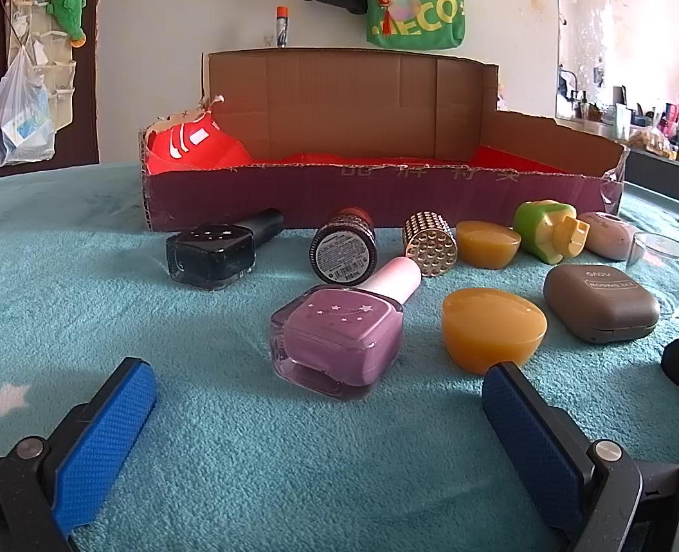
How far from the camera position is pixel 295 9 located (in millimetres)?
1086

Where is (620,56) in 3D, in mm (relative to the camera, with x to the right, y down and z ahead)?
(1224, -902, 1182)

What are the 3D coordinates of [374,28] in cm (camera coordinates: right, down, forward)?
(11.5, -73.4, 101.8)

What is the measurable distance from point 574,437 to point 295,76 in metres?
0.454

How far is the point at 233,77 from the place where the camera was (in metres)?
0.412

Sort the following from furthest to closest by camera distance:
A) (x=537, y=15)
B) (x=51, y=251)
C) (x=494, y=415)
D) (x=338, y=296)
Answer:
(x=537, y=15), (x=51, y=251), (x=338, y=296), (x=494, y=415)

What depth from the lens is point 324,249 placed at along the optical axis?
17.5 cm

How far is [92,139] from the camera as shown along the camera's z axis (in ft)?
3.842

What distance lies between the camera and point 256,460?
0.087m

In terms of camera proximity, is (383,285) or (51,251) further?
(51,251)

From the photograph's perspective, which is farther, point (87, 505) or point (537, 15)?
point (537, 15)

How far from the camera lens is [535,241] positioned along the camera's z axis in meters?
0.203

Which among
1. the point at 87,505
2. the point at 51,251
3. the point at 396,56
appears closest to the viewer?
the point at 87,505

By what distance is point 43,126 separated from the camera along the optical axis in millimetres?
732

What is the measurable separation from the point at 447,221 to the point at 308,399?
0.178m

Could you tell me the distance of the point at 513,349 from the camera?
0.371 ft

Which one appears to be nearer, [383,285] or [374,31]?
[383,285]

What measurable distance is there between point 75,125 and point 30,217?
3.604ft

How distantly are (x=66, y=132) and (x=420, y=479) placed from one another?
53.68 inches

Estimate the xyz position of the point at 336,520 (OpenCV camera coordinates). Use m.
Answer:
(0.000, 0.052, 0.073)

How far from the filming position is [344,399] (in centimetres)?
11.0

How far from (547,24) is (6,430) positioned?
1.701m

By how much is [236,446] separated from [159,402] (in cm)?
2.8
